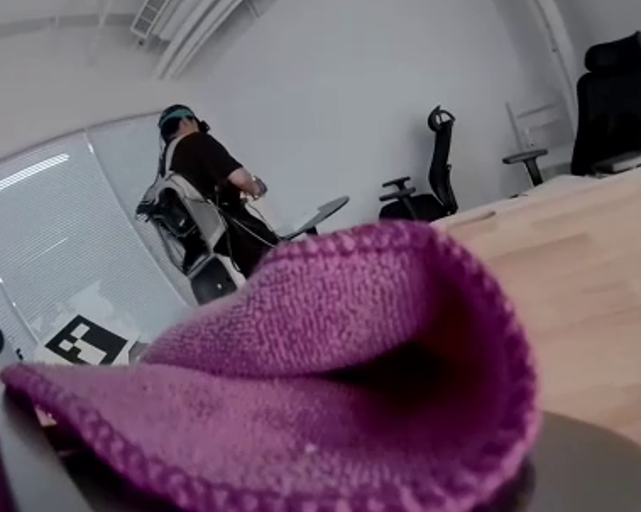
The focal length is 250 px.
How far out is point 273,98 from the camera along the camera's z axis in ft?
7.633

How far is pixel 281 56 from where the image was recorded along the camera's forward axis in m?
2.084

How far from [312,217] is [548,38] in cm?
199.3

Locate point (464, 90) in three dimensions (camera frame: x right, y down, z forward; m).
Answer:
(1.052, -1.286, 1.534)

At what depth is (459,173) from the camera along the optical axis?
1.851 m

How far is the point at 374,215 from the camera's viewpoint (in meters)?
2.405

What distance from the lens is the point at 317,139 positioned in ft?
7.596

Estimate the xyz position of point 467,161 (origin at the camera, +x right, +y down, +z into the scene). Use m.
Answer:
(1.174, -0.781, 1.771)

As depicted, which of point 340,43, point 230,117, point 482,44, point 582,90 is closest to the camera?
point 582,90

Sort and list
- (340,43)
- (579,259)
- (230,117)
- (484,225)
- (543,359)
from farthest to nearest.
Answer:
(230,117)
(340,43)
(484,225)
(579,259)
(543,359)

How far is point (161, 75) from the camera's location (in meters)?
2.238

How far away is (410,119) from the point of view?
1.847m

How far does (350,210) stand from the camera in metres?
2.498

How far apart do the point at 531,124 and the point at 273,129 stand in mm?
2360

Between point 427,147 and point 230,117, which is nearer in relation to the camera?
point 427,147

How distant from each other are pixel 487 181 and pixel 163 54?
3.302 m

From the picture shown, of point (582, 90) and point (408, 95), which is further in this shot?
point (408, 95)

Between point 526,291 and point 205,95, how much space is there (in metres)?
3.508

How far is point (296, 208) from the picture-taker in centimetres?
280.0

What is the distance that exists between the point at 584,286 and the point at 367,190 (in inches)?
88.00

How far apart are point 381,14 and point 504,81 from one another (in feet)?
3.684

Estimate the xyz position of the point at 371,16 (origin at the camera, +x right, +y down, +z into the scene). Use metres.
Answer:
(0.323, -1.954, 1.575)
